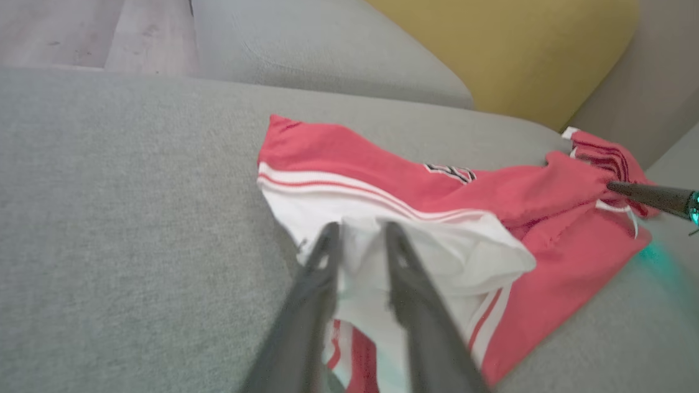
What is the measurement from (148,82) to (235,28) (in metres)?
0.349

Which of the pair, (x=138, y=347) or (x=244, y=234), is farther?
(x=244, y=234)

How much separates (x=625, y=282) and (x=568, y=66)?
0.608 m

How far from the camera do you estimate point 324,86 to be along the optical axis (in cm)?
52.5

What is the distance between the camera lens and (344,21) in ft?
2.239

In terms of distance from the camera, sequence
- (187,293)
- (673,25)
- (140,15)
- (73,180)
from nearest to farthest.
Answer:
(187,293) < (73,180) < (673,25) < (140,15)

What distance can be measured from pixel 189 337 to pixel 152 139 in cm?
14.3

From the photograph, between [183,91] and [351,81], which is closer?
[183,91]

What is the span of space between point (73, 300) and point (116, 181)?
0.243 ft

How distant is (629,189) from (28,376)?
481 millimetres

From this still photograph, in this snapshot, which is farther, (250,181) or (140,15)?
(140,15)

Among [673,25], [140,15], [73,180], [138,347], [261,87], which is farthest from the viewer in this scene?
[140,15]

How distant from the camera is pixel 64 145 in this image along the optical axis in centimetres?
18.4

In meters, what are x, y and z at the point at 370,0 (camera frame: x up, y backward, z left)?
(0.758, -1.188, -0.083)

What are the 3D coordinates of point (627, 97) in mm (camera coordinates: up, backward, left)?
(255, -741, -716)

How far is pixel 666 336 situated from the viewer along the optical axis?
23.5 cm

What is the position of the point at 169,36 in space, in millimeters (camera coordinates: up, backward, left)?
(623, -1201, 699)

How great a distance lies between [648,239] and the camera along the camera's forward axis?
30.9 cm

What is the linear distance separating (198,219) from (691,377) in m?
0.390

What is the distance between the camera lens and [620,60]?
0.749m

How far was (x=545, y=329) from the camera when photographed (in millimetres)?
181

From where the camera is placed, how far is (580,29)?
0.613 m

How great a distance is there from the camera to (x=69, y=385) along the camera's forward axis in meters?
0.105
